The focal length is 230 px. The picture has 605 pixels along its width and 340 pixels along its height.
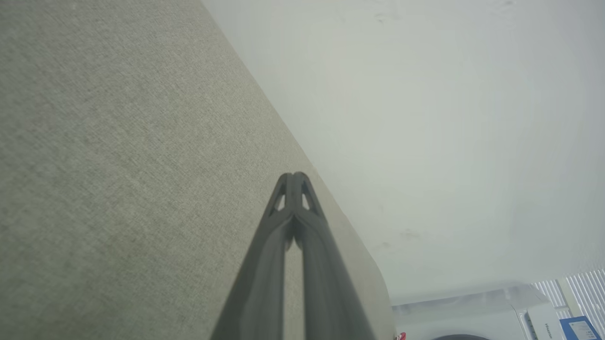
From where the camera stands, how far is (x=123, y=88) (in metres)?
0.172

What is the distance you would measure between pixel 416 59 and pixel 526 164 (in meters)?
0.499

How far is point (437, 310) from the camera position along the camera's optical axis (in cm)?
109.1

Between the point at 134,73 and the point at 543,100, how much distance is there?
2.832 ft

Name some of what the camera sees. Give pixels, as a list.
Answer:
- white appliance (475, 318)

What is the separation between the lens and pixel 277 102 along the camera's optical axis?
2.015 ft

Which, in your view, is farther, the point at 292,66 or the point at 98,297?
the point at 292,66

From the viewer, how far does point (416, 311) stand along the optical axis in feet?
3.687

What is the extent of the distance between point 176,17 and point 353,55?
0.391 meters

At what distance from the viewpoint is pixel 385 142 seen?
26.15 inches

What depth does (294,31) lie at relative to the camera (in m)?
0.516

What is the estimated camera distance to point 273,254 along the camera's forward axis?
68mm

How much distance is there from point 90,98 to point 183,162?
7.5cm

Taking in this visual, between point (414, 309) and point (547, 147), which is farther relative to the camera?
point (414, 309)

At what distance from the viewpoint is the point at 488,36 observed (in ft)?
1.629

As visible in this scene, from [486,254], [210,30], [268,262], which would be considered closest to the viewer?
[268,262]

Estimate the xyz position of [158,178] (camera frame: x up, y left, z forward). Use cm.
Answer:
(-0.6, 10.8, 17.4)

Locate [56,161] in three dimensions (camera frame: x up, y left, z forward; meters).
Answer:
(0.004, 0.137, 0.124)
